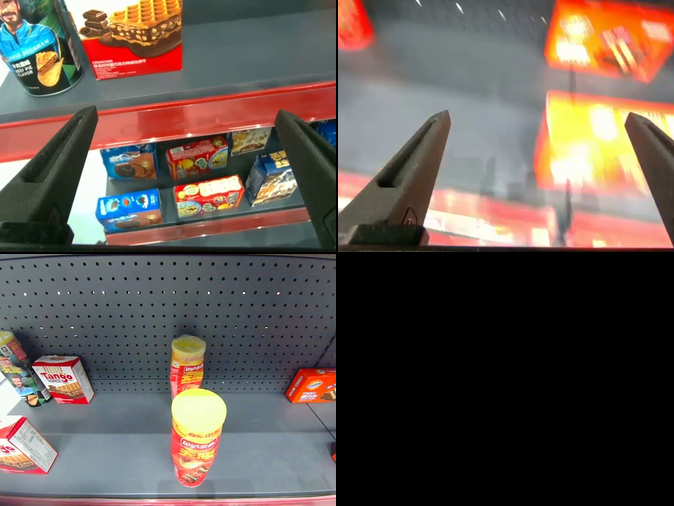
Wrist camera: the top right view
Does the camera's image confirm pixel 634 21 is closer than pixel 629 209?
No

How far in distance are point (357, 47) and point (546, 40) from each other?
0.329 metres

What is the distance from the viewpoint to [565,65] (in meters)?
0.403

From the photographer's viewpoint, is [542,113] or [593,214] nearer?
[593,214]

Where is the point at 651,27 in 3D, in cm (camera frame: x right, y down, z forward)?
(22.6, -15.4, 33.7)

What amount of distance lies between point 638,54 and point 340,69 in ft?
1.587

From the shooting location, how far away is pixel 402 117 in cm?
32.9

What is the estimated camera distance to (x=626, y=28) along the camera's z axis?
13.62 inches

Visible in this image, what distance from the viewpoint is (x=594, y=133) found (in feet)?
0.751

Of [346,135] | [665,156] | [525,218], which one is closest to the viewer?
[665,156]

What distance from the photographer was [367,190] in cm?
7.7

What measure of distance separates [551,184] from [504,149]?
76mm

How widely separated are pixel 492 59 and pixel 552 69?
0.349 ft

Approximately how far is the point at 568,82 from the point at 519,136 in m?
0.140

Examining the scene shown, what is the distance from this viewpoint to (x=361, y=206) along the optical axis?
2.81 inches

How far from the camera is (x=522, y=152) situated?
30.5 centimetres

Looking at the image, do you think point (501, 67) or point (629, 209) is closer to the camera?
point (629, 209)

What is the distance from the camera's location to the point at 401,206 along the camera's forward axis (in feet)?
0.246

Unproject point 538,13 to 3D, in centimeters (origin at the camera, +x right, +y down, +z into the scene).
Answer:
(5.7, -19.5, 39.1)

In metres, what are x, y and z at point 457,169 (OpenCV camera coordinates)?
(-0.060, 0.054, 0.288)

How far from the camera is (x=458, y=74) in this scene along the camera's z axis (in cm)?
37.9

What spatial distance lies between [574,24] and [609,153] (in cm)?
22.6

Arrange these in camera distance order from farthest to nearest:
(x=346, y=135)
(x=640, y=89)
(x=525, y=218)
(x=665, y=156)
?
(x=640, y=89)
(x=346, y=135)
(x=525, y=218)
(x=665, y=156)
